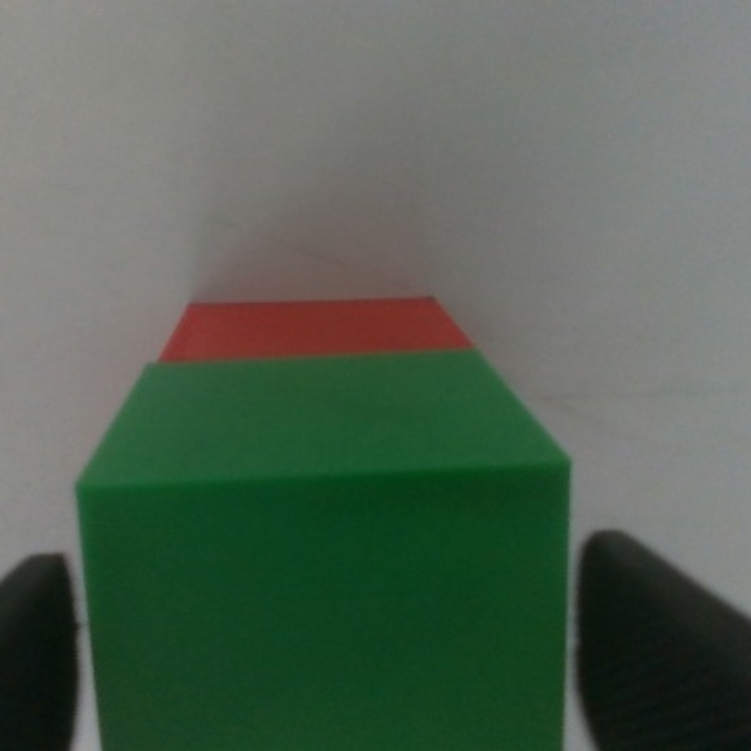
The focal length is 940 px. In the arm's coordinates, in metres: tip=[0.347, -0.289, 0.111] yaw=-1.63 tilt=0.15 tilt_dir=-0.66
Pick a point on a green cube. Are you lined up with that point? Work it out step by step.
Green cube: at (328, 545)
Spot straight below the gripper: (337, 621)
Offset right in the image ≈ -0.002 m
Offset up in the image ≈ 0.018 m
Image right, in the arm's axes = (cos(yaw), sin(yaw)) = (cos(-1.63), sin(-1.63)) = (-0.059, -0.998)
Image up, in the arm's axes = (-sin(yaw), cos(yaw)) = (0.998, -0.059)
Move = offset right × image right + offset up × image up = -0.002 × (-0.059, -0.998) + 0.018 × (0.998, -0.059) = (0.018, 0.001) m
New position = tip + move = (0.347, -0.289) + (0.018, 0.001) = (0.365, -0.288) m
Distance to move = √(0.018² + 0.001²) = 0.018 m
Lined up (within 0.02 m)? 0.018 < 0.02, so yes
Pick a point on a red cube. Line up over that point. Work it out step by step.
Red cube: at (311, 330)
Spot straight below the gripper: (337, 621)
Offset right in the image ≈ 0.003 m
Offset up in the image ≈ 0.027 m
Image right, in the arm's axes = (cos(yaw), sin(yaw)) = (cos(-1.63), sin(-1.63)) = (-0.059, -0.998)
Image up, in the arm's axes = (-sin(yaw), cos(yaw)) = (0.998, -0.059)
Move = offset right × image right + offset up × image up = 0.003 × (-0.059, -0.998) + 0.027 × (0.998, -0.059) = (0.027, -0.005) m
New position = tip + move = (0.347, -0.289) + (0.027, -0.005) = (0.374, -0.294) m
Distance to move = √(0.027² + (-0.005)²) = 0.027 m
Lined up already (within 0.02 m)? 0.027 ≥ 0.02, so no
